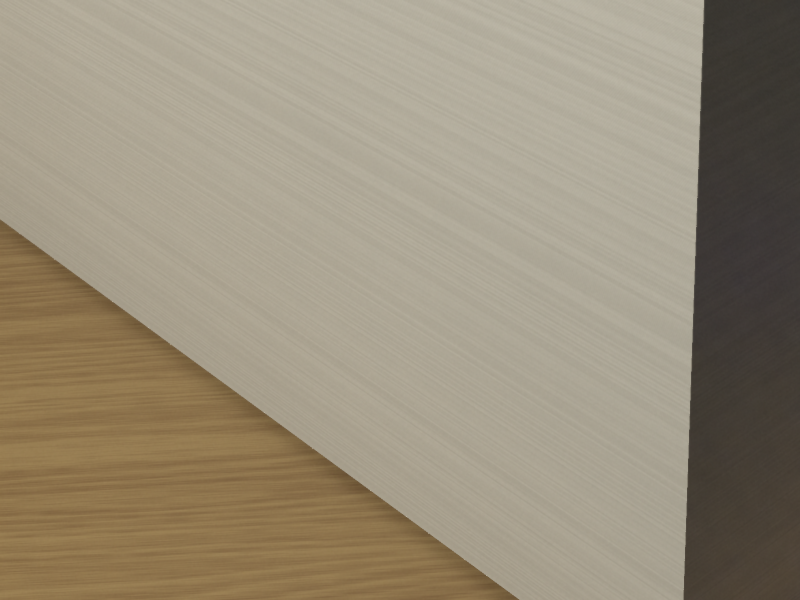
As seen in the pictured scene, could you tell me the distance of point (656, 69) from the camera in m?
0.297

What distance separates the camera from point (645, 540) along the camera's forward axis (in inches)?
14.03

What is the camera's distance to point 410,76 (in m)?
0.350

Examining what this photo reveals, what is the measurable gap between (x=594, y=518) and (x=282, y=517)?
93mm

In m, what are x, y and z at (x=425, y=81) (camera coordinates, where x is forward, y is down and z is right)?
(0.347, -0.040, 0.005)

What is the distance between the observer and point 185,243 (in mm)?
454

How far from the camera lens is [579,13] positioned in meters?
0.306

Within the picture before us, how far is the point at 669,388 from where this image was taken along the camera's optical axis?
33.0 centimetres

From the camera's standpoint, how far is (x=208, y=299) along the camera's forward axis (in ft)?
1.501

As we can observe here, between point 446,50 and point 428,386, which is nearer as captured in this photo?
point 446,50

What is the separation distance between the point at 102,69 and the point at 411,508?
128mm

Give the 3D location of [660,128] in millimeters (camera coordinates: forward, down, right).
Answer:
(303, -28, 42)

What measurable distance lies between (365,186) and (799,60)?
0.341 ft

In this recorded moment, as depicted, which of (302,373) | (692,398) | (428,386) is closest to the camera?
(692,398)

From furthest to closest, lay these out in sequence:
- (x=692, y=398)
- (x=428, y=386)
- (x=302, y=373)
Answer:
(x=302, y=373) → (x=428, y=386) → (x=692, y=398)

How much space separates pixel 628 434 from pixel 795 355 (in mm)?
34

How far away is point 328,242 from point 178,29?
58 millimetres

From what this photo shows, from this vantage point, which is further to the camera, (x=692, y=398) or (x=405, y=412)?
(x=405, y=412)

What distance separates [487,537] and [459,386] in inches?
1.50

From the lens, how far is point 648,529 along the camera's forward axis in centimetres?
35.4

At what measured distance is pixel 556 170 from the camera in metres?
0.328

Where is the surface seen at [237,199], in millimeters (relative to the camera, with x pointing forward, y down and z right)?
(424, -23, -37)

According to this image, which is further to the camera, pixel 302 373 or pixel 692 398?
pixel 302 373
